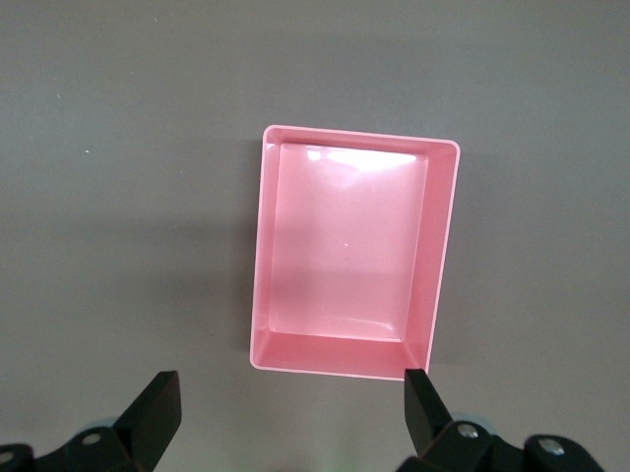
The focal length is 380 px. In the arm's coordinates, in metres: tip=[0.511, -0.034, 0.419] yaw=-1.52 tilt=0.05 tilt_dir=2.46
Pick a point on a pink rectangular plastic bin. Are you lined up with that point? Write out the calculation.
Pink rectangular plastic bin: at (355, 208)
Going straight down, the gripper lands at: (317, 233)
Gap right in the image: about 0.058 m
Gap up in the image: about 0.038 m
Image right, in the arm's axes = (cos(yaw), sin(yaw)) = (cos(-1.52), sin(-1.52)) = (0.051, -0.999)
Image up, in the arm's axes = (-sin(yaw), cos(yaw)) = (0.999, 0.051)
Move = gap right * image right + gap up * image up = 0.058 * (0.051, -0.999) + 0.038 * (0.999, 0.051) = (0.041, -0.056) m
Target = tip + move = (0.511, -0.034) + (0.041, -0.056) = (0.552, -0.090) m
Distance to move = sqrt(0.041^2 + (-0.056)^2) = 0.069 m
Lined up (within 0.02 m)? 0.069 >= 0.02, so no
